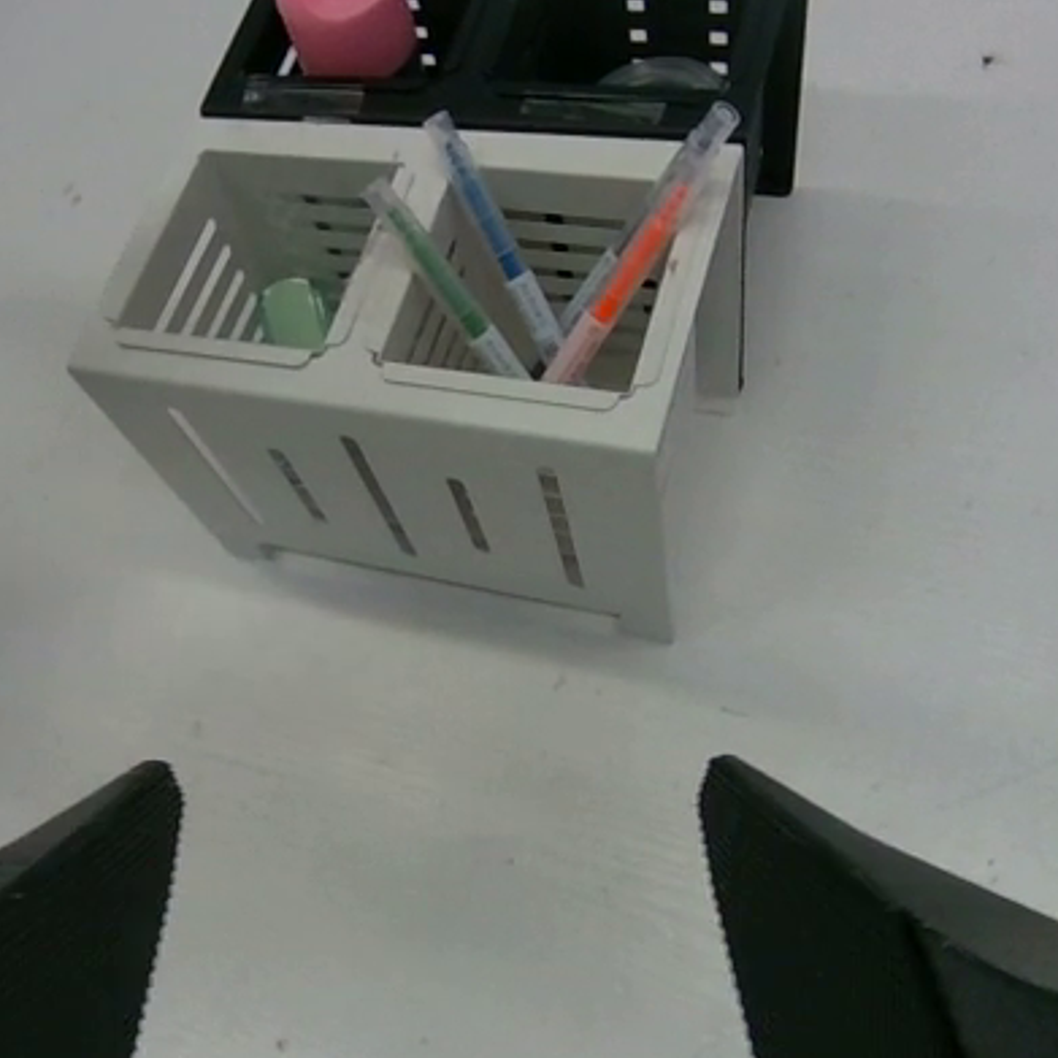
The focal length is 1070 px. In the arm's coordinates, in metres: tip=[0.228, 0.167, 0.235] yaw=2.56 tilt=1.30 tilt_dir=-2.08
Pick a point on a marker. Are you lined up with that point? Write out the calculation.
Marker: pixel (718, 125)
Spot straight below the gripper: (619, 962)
Error right in the image ≈ 0.055 m
Error up in the image ≈ 0.194 m
Image right, in the arm's axes = (cos(yaw), sin(yaw)) = (cos(2.56), sin(2.56)) = (-0.836, 0.549)
Image up, in the arm's axes = (-sin(yaw), cos(yaw)) = (-0.549, -0.836)
Move = error right × image right + error up × image up = 0.055 × (-0.836, 0.549) + 0.194 × (-0.549, -0.836) = (-0.152, -0.132) m
Target = tip + move = (0.228, 0.167) + (-0.152, -0.132) = (0.076, 0.035) m
Distance to move = √((-0.152)² + (-0.132)²) = 0.201 m
Lined up (within 0.02 m)? 0.201 ≥ 0.02, so no
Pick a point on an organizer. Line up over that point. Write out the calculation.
Organizer: pixel (363, 450)
Spot straight below the gripper: (619, 962)
Error right in the image ≈ -0.055 m
Error up in the image ≈ 0.137 m
Image right, in the arm's axes = (cos(yaw), sin(yaw)) = (cos(2.56), sin(2.56)) = (-0.836, 0.549)
Image up, in the arm's axes = (-sin(yaw), cos(yaw)) = (-0.549, -0.836)
Move = error right × image right + error up × image up = -0.055 × (-0.836, 0.549) + 0.137 × (-0.549, -0.836) = (-0.029, -0.145) m
Target = tip + move = (0.228, 0.167) + (-0.029, -0.145) = (0.199, 0.022) m
Distance to move = √((-0.029)² + (-0.145)²) = 0.148 m
Lined up before the move (within 0.02 m)? 0.148 ≥ 0.02, so no
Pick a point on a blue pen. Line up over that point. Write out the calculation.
Blue pen: pixel (461, 166)
Spot straight below the gripper: (619, 962)
Error right in the image ≈ -0.018 m
Error up in the image ≈ 0.213 m
Image right, in the arm's axes = (cos(yaw), sin(yaw)) = (cos(2.56), sin(2.56)) = (-0.836, 0.549)
Image up, in the arm's axes = (-sin(yaw), cos(yaw)) = (-0.549, -0.836)
Move = error right × image right + error up × image up = -0.018 × (-0.836, 0.549) + 0.213 × (-0.549, -0.836) = (-0.102, -0.188) m
Target = tip + move = (0.228, 0.167) + (-0.102, -0.188) = (0.126, -0.021) m
Distance to move = √((-0.102)² + (-0.188)²) = 0.214 m
Lined up before the move (within 0.02 m)? 0.214 ≥ 0.02, so no
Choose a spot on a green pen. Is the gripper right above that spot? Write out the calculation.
Green pen: pixel (401, 220)
Spot straight below the gripper: (619, 962)
Error right in the image ≈ -0.033 m
Error up in the image ≈ 0.187 m
Image right, in the arm's axes = (cos(yaw), sin(yaw)) = (cos(2.56), sin(2.56)) = (-0.836, 0.549)
Image up, in the arm's axes = (-sin(yaw), cos(yaw)) = (-0.549, -0.836)
Move = error right × image right + error up × image up = -0.033 × (-0.836, 0.549) + 0.187 × (-0.549, -0.836) = (-0.075, -0.174) m
Target = tip + move = (0.228, 0.167) + (-0.075, -0.174) = (0.153, -0.007) m
Distance to move = √((-0.075)² + (-0.174)²) = 0.189 m
Lined up (within 0.02 m)? 0.189 ≥ 0.02, so no
